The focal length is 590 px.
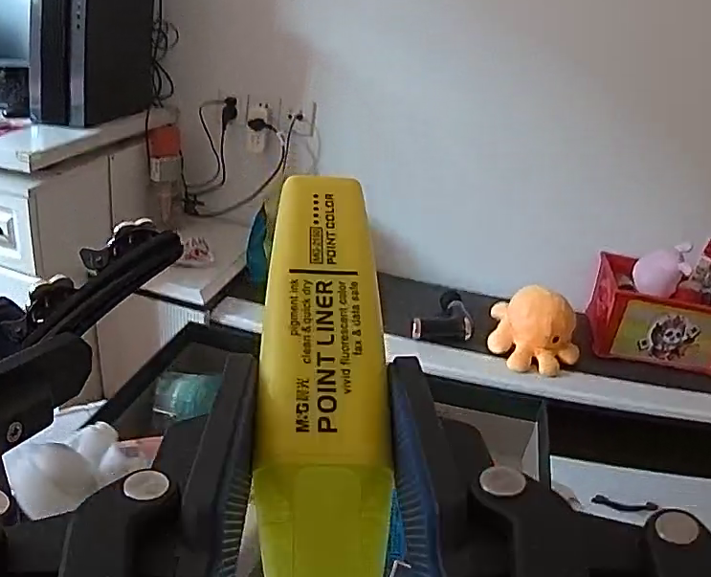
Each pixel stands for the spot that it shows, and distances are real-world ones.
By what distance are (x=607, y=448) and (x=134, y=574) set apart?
1.21m

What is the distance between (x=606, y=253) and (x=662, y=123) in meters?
0.34

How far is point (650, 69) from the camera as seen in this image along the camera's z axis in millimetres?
1151

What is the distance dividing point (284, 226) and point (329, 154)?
1.30 metres

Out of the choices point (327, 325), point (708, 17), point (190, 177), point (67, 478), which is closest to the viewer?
point (327, 325)

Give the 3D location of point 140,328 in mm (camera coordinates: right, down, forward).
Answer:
(-474, 96, 1247)

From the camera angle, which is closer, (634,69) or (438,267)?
(634,69)

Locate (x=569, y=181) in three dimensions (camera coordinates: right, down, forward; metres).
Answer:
(0.500, -0.239, 1.293)

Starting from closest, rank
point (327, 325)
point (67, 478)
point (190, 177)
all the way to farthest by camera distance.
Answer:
point (327, 325), point (67, 478), point (190, 177)

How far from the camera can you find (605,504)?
1.12 m

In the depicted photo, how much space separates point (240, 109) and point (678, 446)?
1.29 metres

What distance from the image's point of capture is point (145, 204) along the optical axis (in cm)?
138.8

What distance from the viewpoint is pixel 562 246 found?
4.444ft

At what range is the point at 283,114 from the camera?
1.38 metres

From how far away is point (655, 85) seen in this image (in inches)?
45.75

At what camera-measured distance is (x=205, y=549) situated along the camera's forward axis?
0.242ft

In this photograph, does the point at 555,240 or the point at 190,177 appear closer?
the point at 555,240

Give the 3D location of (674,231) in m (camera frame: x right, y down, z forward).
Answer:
(0.773, -0.120, 1.276)

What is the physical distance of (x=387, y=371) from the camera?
119 mm

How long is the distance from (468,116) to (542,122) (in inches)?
6.75

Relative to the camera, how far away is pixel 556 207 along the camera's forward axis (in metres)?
1.32

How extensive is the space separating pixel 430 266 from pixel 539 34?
2.012ft

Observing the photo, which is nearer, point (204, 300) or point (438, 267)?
point (204, 300)
